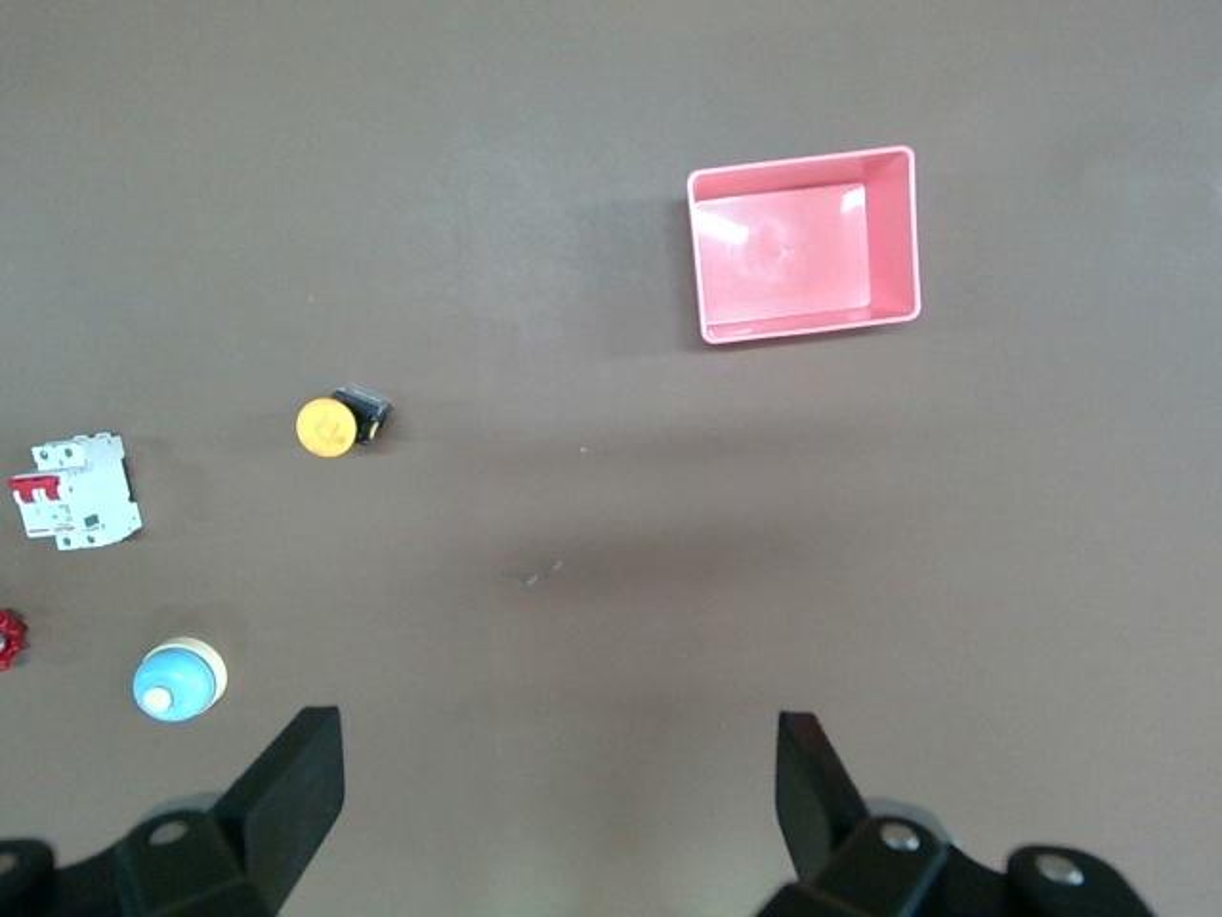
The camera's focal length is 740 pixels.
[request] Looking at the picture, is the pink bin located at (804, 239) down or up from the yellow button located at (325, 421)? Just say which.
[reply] up
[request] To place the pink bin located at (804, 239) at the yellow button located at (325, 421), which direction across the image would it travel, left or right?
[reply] left
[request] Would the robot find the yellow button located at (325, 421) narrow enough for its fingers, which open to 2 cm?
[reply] no
